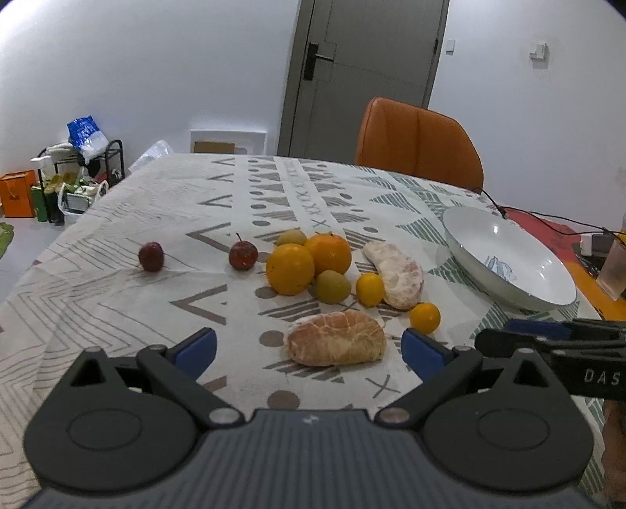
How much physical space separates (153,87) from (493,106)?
1.82 meters

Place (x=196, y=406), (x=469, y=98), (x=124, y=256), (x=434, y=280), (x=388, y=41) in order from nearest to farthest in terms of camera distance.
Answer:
(x=196, y=406) → (x=124, y=256) → (x=434, y=280) → (x=469, y=98) → (x=388, y=41)

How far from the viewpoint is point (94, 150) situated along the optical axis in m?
1.24

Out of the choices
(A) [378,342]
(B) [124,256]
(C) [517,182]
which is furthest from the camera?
(C) [517,182]

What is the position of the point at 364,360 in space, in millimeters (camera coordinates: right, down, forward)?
(35, 65, 181)

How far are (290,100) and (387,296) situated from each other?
1577 mm

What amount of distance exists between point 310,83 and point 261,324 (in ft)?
5.33

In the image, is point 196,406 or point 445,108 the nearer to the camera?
point 196,406

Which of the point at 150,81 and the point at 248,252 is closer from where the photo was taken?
the point at 248,252

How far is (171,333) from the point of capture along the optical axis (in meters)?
0.17

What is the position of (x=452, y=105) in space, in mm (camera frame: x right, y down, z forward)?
(800, -883, 1329)

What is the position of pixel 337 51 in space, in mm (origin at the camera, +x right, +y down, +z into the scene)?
(149, -1192, 1331)

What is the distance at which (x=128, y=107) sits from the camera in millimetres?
1313

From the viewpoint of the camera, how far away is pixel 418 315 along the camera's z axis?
0.679ft

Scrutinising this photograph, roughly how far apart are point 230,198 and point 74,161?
1.79 meters

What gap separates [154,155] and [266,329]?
60.64 inches

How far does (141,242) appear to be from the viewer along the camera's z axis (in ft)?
0.80

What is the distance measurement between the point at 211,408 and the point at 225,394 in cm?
9.8

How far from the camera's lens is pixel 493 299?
26.4cm

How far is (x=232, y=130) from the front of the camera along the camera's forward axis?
1512 millimetres

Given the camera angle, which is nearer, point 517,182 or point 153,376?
point 153,376

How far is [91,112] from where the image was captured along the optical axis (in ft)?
4.12

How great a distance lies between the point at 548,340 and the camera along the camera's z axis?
12.0 centimetres
